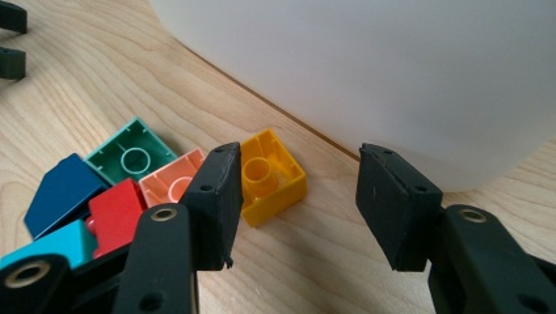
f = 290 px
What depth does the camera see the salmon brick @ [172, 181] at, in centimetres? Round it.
About 13 centimetres.
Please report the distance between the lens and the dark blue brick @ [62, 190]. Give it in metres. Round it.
It's 0.12 metres away.
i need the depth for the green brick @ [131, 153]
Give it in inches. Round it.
Depth: 6 inches.
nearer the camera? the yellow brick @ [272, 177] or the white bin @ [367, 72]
The white bin, I think.
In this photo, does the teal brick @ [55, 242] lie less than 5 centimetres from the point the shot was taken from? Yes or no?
No.
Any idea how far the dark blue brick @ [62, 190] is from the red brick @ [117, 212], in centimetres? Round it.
I get 3 centimetres.
